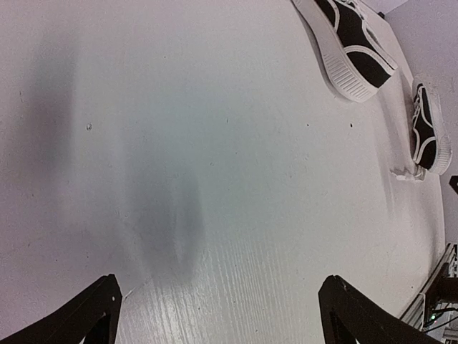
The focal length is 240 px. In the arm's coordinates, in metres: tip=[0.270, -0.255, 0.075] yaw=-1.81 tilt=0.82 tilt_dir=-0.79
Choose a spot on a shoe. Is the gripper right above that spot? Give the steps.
Shoe: pixel (358, 66)
Spot straight below the gripper: (170, 264)
Gap right in the image ≈ 0.190 m
Gap up in the image ≈ 0.200 m
Image right, in the arm's axes = (cos(yaw), sin(yaw)) = (cos(-1.81), sin(-1.81)) = (-0.237, -0.972)
Image up, in the arm's axes = (-sin(yaw), cos(yaw)) = (0.972, -0.237)
Move = gap right * image right + gap up * image up = 0.190 * (-0.237, -0.972) + 0.200 * (0.972, -0.237) = (0.149, -0.232) m
Goal = tip + move = (0.270, -0.255) + (0.149, -0.232) = (0.419, -0.487) m
Length of the move = sqrt(0.149^2 + (-0.232)^2) = 0.276 m
Lined up (within 0.02 m)? 0.276 >= 0.02, so no
